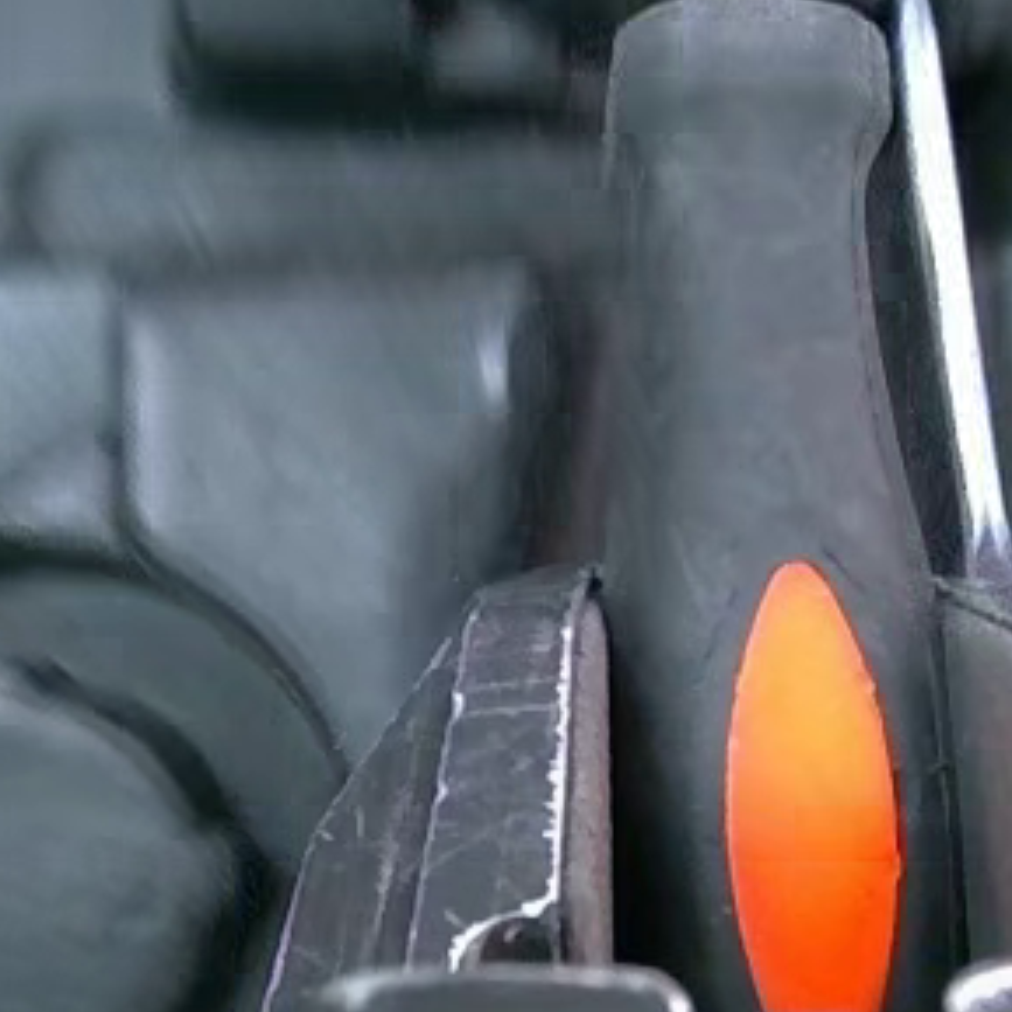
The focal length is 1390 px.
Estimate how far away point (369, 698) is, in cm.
11.0
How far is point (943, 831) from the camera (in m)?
0.082
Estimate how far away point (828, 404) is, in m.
0.086
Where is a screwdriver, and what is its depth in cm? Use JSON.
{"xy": [779, 845], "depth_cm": 7.9}
